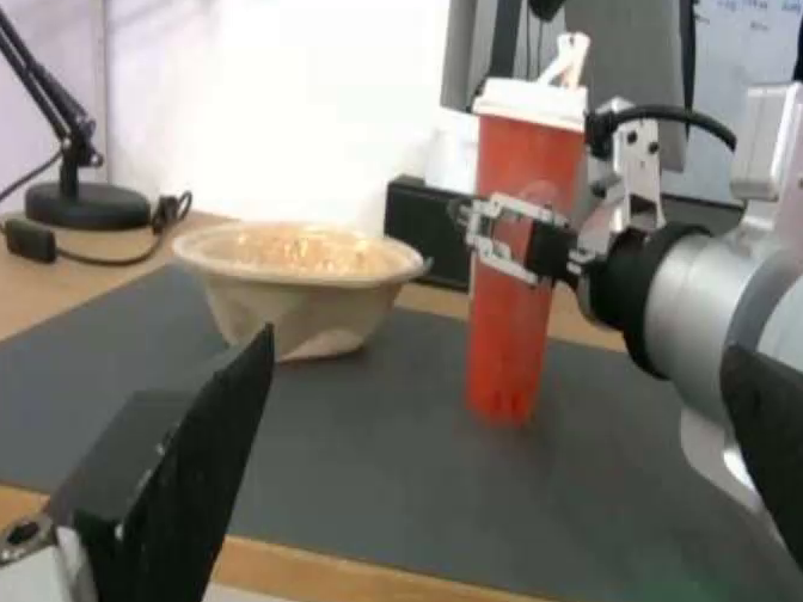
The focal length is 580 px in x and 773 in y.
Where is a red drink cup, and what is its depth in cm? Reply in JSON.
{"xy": [529, 121], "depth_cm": 38.9}
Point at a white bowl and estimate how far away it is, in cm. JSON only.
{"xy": [322, 282], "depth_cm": 44.1}
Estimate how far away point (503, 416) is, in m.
0.456
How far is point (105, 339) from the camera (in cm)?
47.2
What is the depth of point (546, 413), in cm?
49.5
